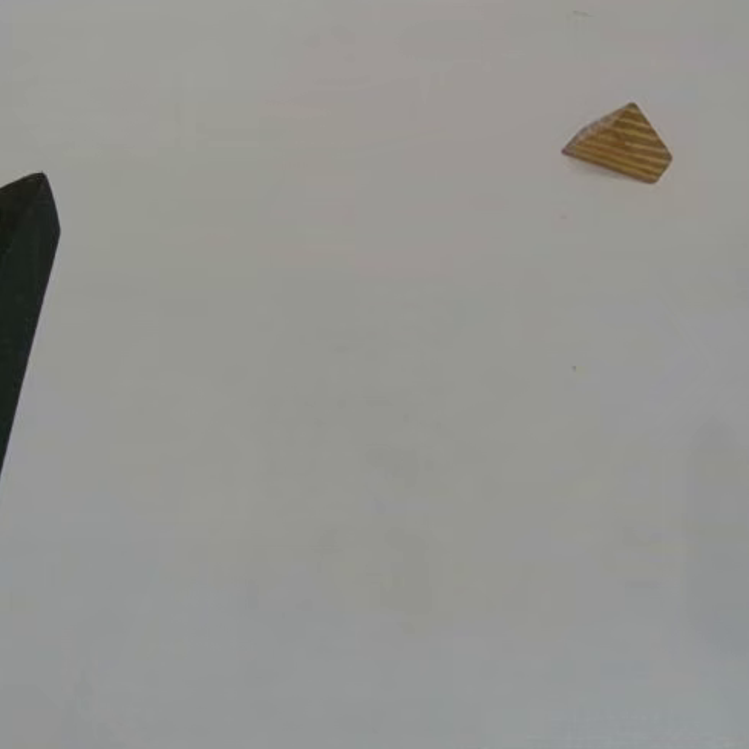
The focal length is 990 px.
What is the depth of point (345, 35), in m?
0.58
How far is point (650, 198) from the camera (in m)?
0.46
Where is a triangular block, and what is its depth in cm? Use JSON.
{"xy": [618, 141], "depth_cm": 47.7}
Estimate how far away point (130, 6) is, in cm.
62.4
